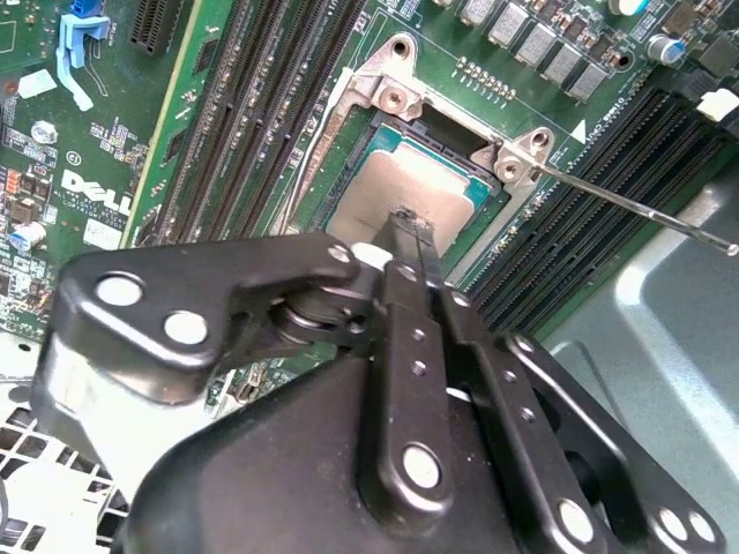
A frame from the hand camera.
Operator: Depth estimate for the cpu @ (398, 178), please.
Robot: approx. 155 millimetres
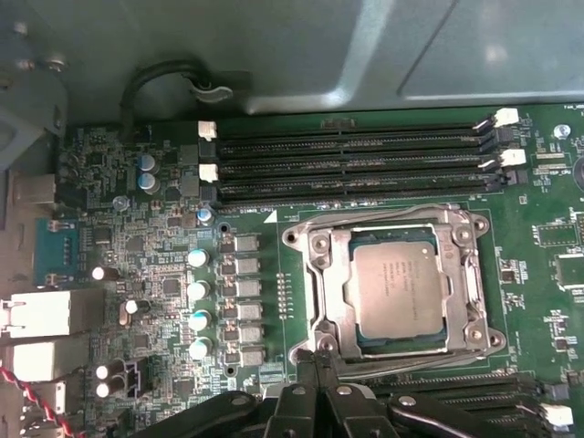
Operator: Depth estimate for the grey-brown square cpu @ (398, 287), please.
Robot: approx. 165 millimetres
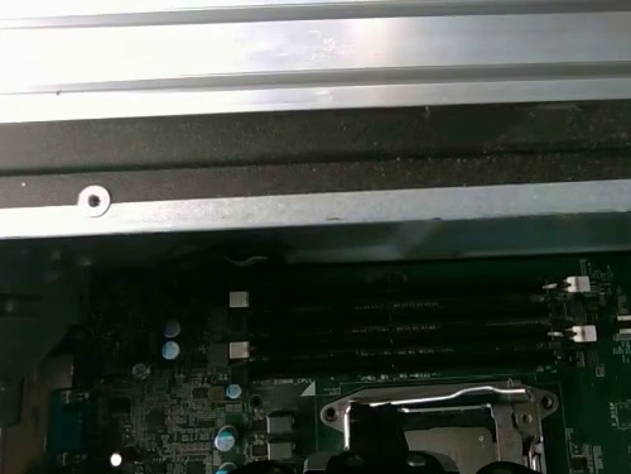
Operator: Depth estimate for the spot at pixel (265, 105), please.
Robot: approx. 263 millimetres
